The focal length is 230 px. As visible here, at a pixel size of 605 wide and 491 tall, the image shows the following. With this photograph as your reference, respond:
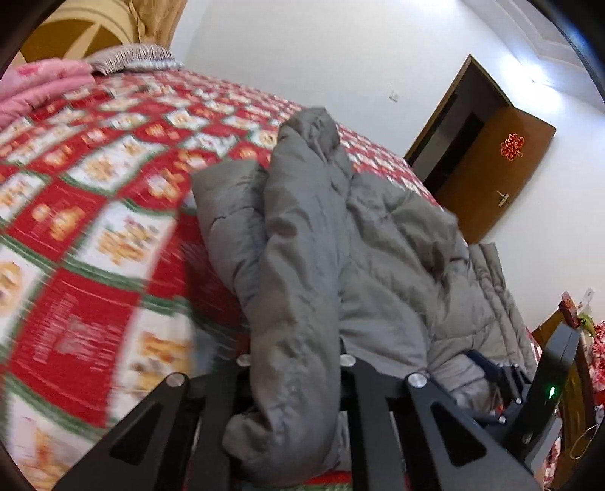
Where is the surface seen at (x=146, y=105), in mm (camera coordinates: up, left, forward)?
(326, 318, 338)

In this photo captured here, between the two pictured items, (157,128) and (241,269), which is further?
(157,128)

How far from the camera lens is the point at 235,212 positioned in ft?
0.439

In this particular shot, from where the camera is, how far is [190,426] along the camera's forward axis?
0.056 meters

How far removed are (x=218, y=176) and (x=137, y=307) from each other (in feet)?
0.354

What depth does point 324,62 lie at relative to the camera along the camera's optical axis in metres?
1.497

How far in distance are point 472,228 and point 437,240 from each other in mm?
2354

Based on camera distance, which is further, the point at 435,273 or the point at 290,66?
the point at 290,66

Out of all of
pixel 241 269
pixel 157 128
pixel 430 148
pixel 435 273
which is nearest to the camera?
pixel 241 269

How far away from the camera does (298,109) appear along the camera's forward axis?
94.2 cm

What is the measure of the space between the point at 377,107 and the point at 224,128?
6.578 feet

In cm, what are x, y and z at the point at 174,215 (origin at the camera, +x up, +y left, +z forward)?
(3.9, 11.3, 19.2)

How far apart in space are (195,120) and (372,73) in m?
2.017

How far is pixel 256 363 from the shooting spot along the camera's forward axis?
7.2cm

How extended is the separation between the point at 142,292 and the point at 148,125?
33.4 centimetres

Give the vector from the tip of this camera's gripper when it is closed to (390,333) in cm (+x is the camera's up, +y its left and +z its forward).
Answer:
(-2.4, -7.3, 3.2)

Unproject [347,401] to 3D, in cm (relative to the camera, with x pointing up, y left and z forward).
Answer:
(-5.2, -1.9, 7.0)

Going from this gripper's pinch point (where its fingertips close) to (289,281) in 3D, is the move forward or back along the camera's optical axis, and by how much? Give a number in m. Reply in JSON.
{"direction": "back", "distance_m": 0.041}

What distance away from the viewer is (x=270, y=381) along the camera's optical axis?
0.065 meters

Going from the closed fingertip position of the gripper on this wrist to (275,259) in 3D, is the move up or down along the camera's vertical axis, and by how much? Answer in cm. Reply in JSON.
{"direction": "up", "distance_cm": 3.4}

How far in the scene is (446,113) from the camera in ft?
9.067

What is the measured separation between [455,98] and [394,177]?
390.3 centimetres

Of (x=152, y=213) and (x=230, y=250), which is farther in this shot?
(x=152, y=213)

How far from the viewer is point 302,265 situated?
9.4 cm

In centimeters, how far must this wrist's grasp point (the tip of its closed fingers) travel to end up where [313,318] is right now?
5.0

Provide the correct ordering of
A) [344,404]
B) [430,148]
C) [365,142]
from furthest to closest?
[430,148] → [365,142] → [344,404]

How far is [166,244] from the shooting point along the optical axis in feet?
0.548
